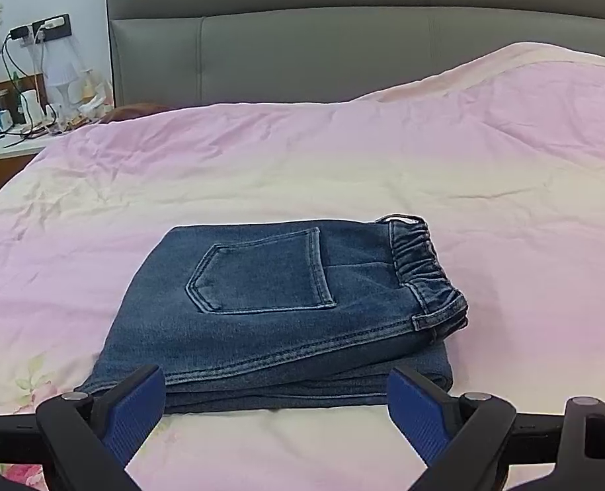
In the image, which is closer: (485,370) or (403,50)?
(485,370)

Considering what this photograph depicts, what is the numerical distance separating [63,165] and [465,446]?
98.6 centimetres

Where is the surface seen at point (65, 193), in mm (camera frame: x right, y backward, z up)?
(-432, -816, 97)

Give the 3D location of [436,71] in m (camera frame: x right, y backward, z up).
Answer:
(0.359, -1.207, 0.461)

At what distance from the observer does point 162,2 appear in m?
1.326

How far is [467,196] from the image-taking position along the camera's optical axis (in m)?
0.716

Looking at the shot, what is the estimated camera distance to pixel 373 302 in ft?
1.465

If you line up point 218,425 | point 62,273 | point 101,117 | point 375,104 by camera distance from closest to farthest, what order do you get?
point 218,425, point 62,273, point 375,104, point 101,117

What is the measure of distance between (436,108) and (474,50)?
31.2 centimetres

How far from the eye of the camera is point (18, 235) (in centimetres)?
70.9

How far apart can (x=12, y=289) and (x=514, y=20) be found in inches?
52.33

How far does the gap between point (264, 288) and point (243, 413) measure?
14.0cm

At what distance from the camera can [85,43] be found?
1.547 metres

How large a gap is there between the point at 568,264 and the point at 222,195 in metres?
0.524

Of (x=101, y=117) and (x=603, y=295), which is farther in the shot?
(x=101, y=117)

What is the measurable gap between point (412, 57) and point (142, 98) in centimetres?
81.0

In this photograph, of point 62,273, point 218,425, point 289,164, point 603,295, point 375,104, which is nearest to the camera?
point 218,425

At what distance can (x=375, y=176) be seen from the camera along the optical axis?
794 mm

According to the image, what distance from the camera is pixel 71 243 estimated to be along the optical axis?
0.680 m

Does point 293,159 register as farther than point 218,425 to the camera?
Yes

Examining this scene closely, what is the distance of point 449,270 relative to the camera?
1.839 ft

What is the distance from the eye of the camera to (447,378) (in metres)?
0.407

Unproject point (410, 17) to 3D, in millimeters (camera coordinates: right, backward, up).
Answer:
(302, -1213, 622)
